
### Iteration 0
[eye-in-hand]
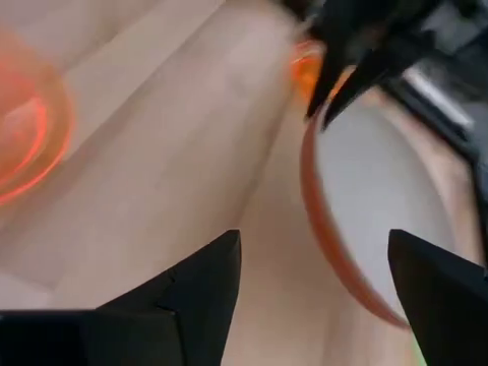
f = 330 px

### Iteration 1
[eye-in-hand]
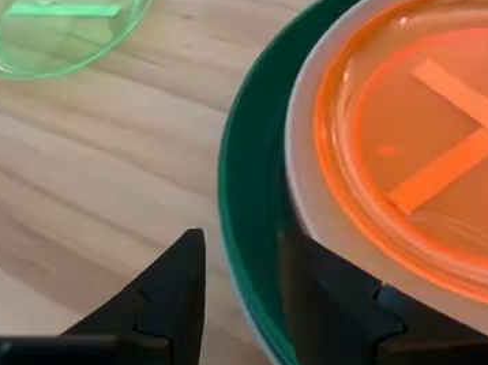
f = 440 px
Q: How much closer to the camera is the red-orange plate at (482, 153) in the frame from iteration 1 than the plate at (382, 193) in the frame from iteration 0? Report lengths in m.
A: 0.135 m.
